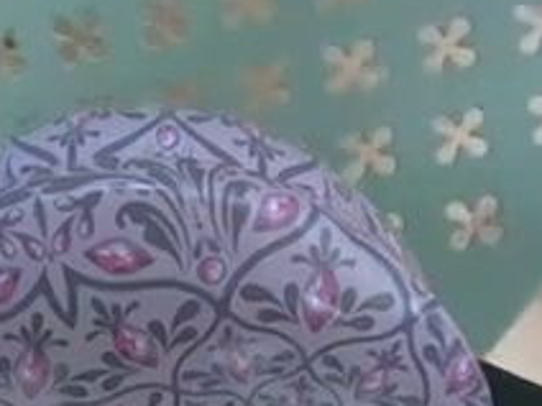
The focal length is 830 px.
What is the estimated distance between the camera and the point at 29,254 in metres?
0.068

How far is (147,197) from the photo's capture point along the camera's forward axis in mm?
69

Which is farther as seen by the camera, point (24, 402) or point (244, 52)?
point (244, 52)

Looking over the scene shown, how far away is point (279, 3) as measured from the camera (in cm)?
11.0

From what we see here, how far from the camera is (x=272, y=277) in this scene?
7.0cm

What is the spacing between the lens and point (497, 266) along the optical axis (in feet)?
0.379

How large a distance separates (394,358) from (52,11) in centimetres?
6.7

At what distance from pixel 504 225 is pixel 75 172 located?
0.063 metres

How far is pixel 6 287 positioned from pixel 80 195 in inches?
0.40

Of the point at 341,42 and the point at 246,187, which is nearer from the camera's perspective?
the point at 246,187

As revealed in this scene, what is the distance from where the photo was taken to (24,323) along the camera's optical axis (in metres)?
0.068

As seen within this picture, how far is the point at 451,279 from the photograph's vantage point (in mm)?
116

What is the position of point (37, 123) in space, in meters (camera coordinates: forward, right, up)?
(0.113, -0.032, 0.011)

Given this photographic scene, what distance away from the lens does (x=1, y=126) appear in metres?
0.113

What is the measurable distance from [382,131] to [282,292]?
0.154ft

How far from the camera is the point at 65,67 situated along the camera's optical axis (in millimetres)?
111

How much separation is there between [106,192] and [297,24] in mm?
50

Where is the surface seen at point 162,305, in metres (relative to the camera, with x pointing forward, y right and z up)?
(0.070, -0.009, -0.009)

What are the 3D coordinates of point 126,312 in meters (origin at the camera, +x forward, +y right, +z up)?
(0.069, -0.012, -0.009)
